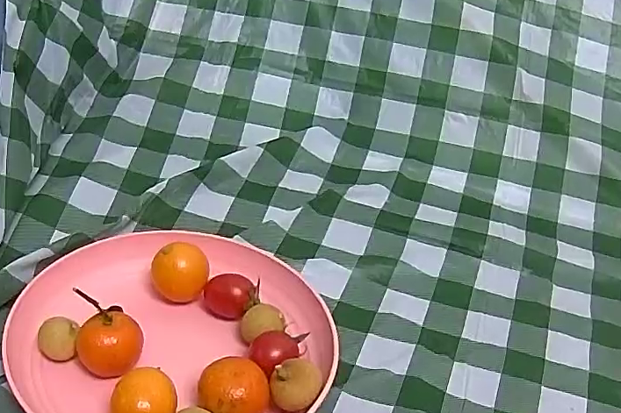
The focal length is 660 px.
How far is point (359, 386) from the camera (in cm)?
39.6
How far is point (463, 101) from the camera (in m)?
0.598
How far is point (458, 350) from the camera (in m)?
0.429
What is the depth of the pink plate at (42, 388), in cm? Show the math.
Physical size ≈ 19.7 cm
Edge pixels: (1, 352), (338, 352)
Apparent size = 338 - 1 = 337 px
Depth = focal length · physical size / apparent size = 660 · 19.7 / 337 = 38.6 cm
